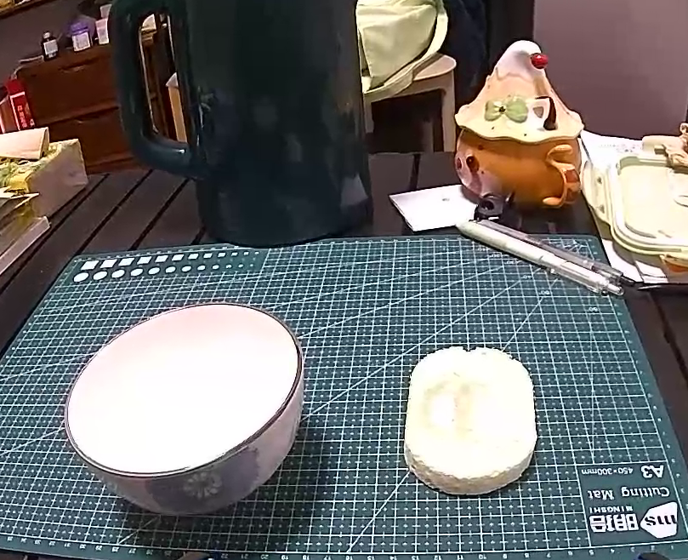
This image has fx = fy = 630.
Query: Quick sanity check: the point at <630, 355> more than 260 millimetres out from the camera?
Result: Yes.
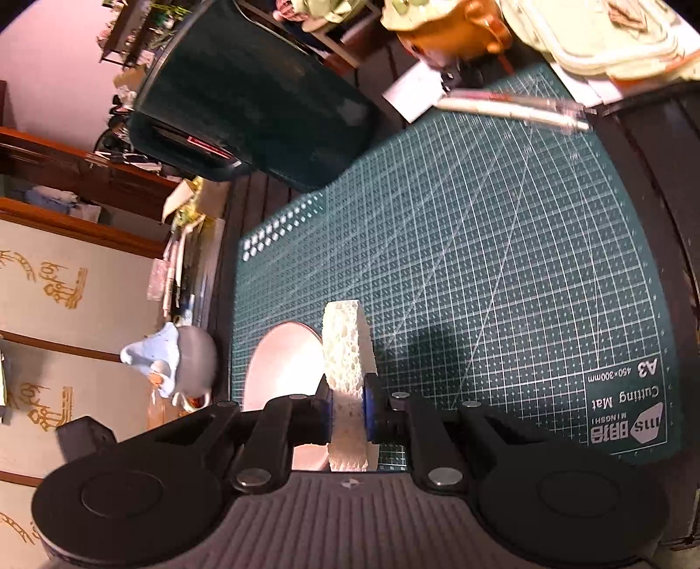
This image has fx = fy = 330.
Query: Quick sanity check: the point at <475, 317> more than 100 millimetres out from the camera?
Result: Yes.
